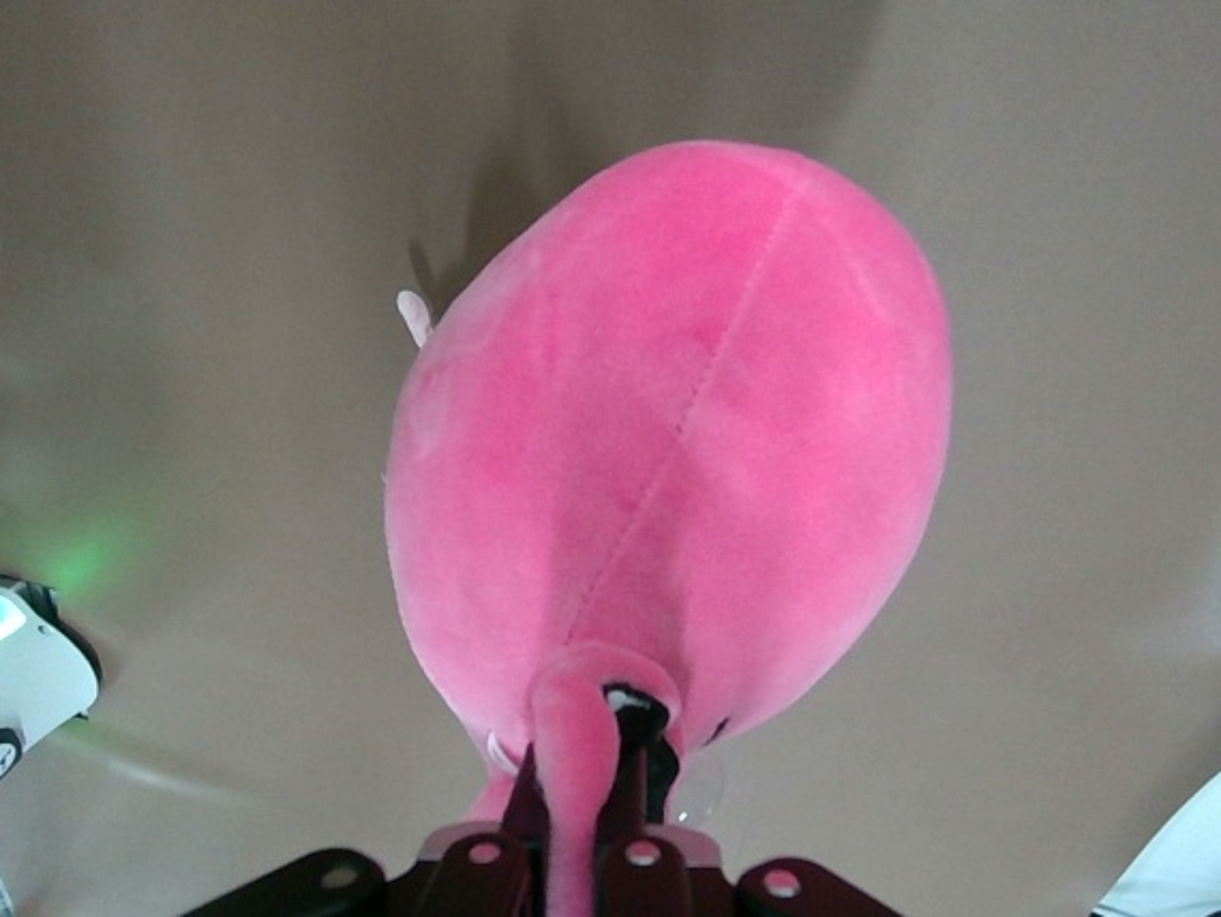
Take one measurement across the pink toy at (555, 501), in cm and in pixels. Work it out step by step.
Actual size ≈ 11.6 cm
Edge pixels: (403, 392), (810, 684)
Size in the image = √((810 − 403)² + (684 − 392)²) = 501 px
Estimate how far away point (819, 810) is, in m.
0.720
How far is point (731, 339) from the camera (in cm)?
16.8
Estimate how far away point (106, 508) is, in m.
0.669
